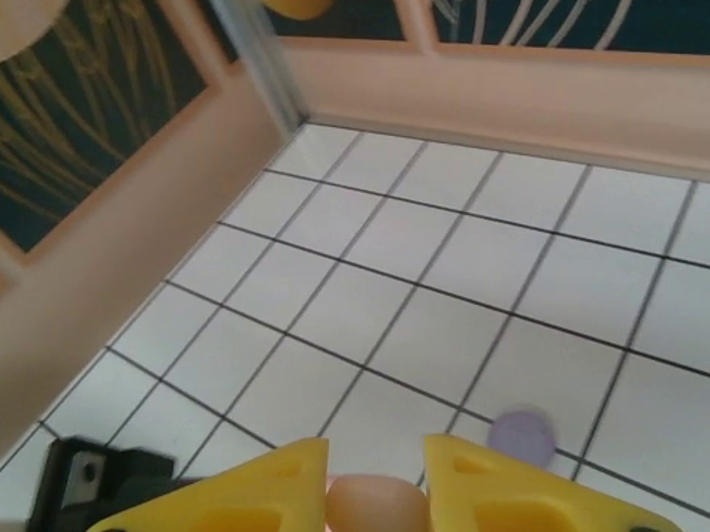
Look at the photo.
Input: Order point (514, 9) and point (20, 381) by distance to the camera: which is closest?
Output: The closer one is point (514, 9).
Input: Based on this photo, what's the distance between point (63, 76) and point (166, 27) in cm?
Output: Best guess: 14.3 centimeters.
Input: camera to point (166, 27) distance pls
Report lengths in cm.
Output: Point (166, 27) sits about 70.9 centimeters away.
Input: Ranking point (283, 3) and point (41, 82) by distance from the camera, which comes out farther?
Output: Point (283, 3) is further.
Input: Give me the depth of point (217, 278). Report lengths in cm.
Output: About 68.9 centimeters from the camera.
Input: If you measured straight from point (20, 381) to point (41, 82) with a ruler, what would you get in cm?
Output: Close to 33.1 centimeters.
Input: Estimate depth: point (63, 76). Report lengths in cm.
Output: It's 63.4 centimeters away.
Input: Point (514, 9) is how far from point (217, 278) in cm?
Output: My estimate is 43.0 centimeters.
